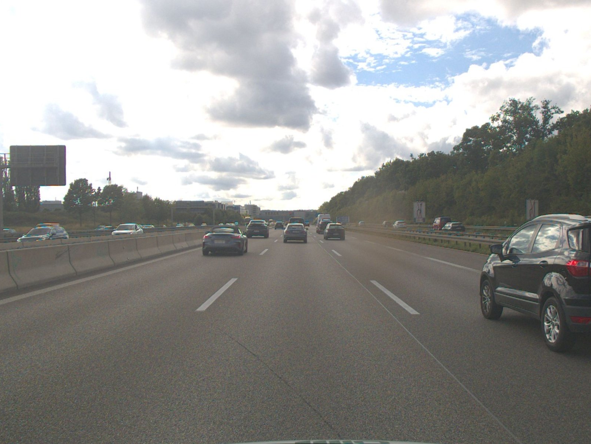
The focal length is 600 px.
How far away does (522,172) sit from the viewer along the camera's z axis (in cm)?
6968

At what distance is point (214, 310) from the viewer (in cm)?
1028

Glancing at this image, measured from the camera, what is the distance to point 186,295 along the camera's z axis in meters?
12.6

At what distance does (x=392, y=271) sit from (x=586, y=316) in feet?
41.7

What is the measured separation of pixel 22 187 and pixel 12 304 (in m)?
48.4

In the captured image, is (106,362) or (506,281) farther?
(506,281)

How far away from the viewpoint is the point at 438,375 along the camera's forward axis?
6077 millimetres

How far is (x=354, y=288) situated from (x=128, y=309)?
18.8 ft

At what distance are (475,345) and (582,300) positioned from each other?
1.46 meters

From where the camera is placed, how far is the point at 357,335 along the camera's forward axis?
8.24 meters

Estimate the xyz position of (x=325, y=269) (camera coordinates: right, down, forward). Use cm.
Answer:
(99, 149, 1974)

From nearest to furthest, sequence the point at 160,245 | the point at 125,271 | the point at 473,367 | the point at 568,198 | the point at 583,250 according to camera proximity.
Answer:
the point at 473,367, the point at 583,250, the point at 125,271, the point at 160,245, the point at 568,198

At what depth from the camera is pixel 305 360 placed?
672 centimetres

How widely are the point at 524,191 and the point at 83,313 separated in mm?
66333

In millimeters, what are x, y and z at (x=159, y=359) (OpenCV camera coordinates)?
(-1524, 1461, 6707)

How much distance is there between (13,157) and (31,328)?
5153 cm

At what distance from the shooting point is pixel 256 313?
10.2m

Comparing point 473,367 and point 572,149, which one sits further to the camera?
point 572,149

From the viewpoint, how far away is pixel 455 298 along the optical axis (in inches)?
485

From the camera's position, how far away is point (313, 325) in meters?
9.06

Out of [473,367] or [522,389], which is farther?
[473,367]

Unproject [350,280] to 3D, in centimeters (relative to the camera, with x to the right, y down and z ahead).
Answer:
(148, 149, 1601)

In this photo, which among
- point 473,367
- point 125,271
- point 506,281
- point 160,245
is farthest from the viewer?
point 160,245
